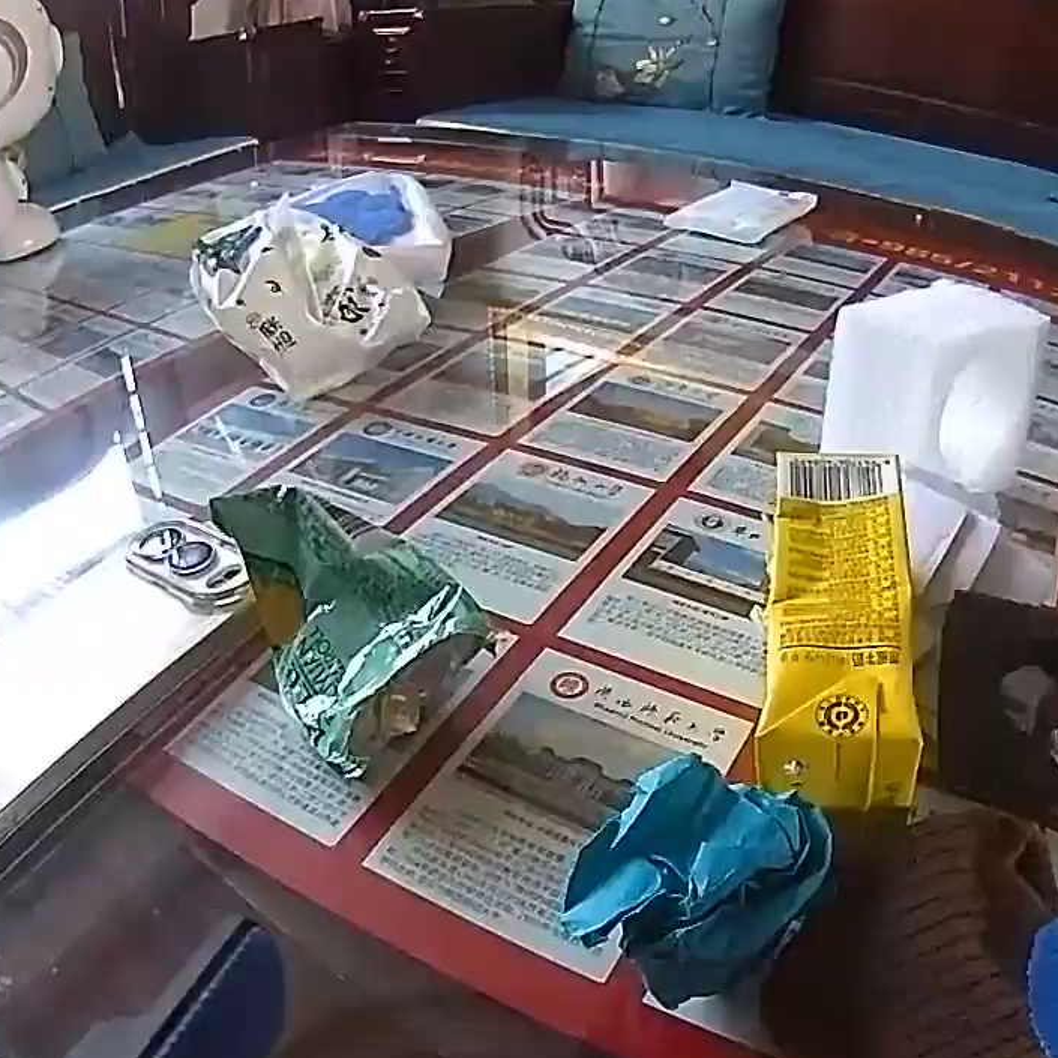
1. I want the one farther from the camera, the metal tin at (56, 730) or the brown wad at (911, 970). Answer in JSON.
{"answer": "metal tin"}
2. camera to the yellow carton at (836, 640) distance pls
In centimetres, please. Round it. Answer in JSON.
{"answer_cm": 22}
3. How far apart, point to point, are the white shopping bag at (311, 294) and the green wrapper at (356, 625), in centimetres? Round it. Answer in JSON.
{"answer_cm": 26}
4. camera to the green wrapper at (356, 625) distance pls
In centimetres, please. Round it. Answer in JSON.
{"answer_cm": 25}
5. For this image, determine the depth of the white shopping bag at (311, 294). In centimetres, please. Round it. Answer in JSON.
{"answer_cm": 42}
